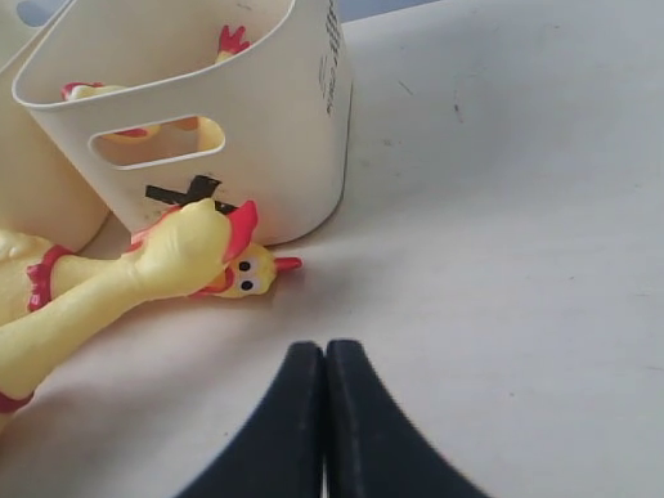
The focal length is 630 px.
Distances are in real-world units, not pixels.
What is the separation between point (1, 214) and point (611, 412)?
1.261 feet

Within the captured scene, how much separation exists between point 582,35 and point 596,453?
1.111ft

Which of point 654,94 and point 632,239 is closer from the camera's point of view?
point 632,239

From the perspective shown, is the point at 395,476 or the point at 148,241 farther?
the point at 148,241

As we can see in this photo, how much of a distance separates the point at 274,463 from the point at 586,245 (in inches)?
12.34

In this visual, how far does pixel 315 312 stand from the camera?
0.376 meters

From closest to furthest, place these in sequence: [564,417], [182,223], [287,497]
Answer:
1. [287,497]
2. [564,417]
3. [182,223]

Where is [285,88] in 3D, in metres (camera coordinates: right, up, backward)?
(-0.026, 0.088, -0.344)

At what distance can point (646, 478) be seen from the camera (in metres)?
0.266

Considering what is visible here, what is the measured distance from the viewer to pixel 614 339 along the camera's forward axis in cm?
31.1

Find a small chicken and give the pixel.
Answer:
(212, 133)

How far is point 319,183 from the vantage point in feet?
1.316

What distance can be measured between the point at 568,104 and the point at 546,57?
6.6 cm

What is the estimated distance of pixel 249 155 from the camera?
357 mm

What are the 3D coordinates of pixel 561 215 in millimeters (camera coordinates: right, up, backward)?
(134, 20, -372)

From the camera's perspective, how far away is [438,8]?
58.6 centimetres

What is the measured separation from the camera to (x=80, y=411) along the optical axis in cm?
37.6

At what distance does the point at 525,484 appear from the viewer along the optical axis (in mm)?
278
